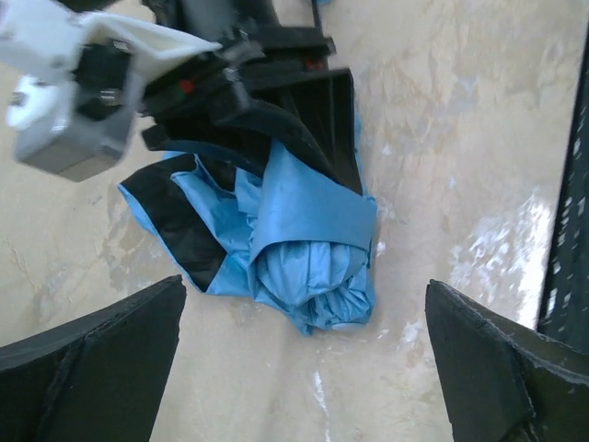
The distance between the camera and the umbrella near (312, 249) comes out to 20 cm.
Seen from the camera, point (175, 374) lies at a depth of 28 cm.
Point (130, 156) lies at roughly 35 cm from the camera.
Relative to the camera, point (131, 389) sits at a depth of 11 cm.
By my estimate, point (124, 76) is 14 cm from the camera.
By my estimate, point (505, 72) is 29 cm from the camera.
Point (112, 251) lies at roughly 32 cm from the camera.
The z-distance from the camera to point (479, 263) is 25 cm.
